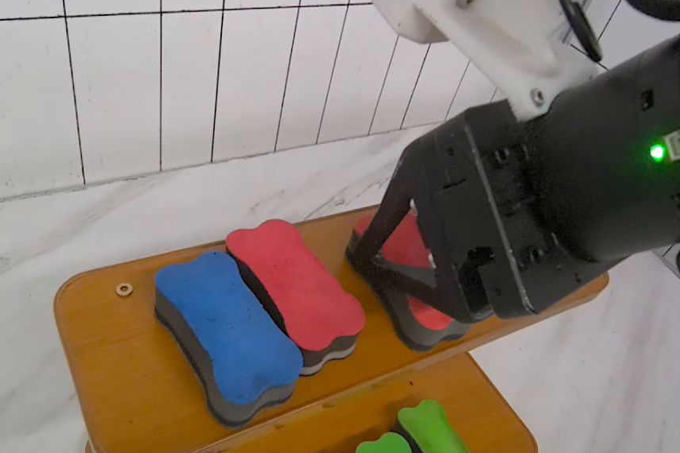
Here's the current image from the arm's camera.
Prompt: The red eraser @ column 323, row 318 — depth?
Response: 22.5 centimetres

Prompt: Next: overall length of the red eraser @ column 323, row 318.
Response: 6.8 centimetres

